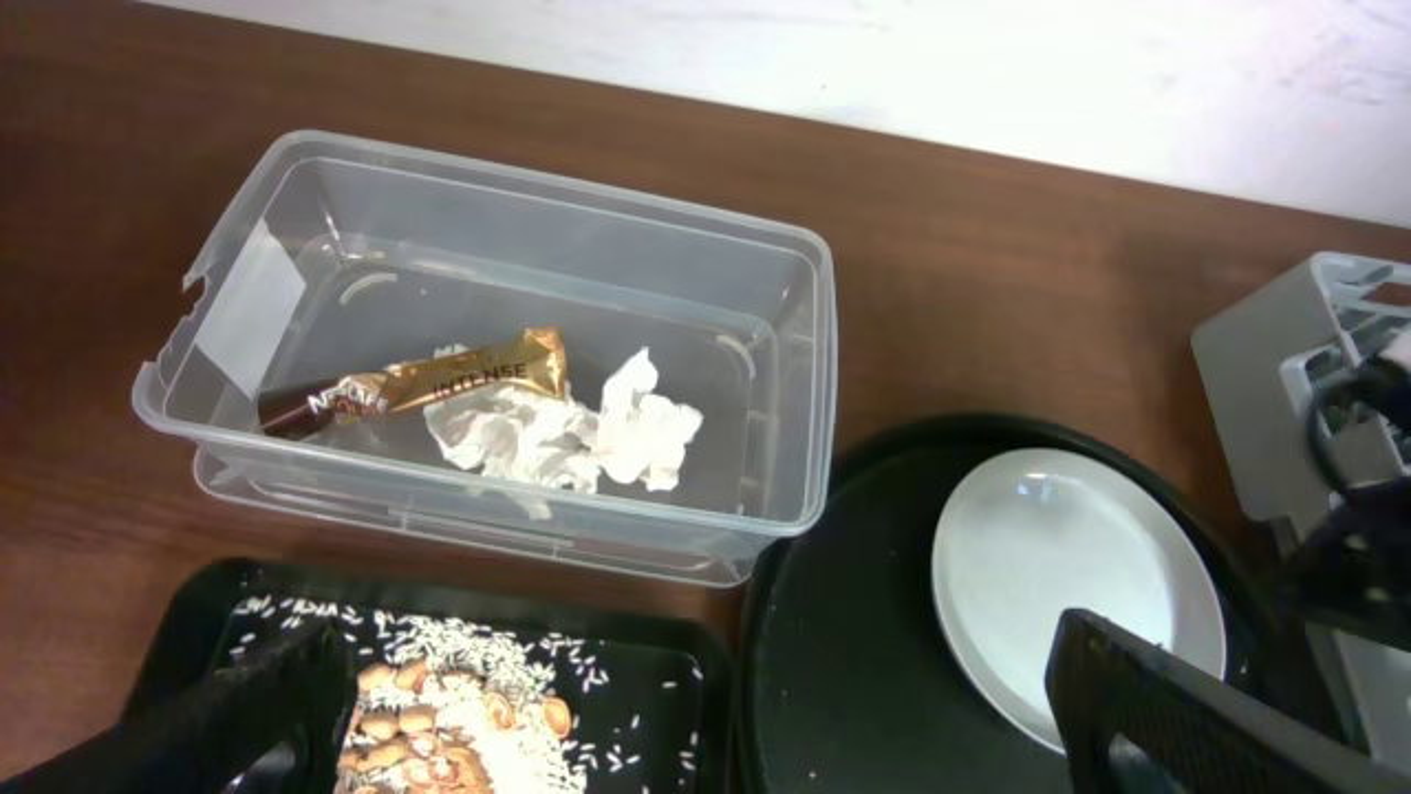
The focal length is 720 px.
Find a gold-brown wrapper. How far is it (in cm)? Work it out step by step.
Pixel: (525, 362)
Opposite edges: (258, 407), (565, 360)
Span in the image = √((565 - 258)² + (407 - 360)²) = 311 px
True span ≈ 16.5 cm
Distance = focal length × true span / span in the image = 720 × 16.5 / 311 = 38.2 cm
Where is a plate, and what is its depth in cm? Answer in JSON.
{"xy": [1054, 537], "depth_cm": 46.4}
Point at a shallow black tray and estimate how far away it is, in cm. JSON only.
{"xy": [649, 649], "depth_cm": 39.4}
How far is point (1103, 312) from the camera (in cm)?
57.7
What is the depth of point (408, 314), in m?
0.463
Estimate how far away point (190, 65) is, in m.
0.539
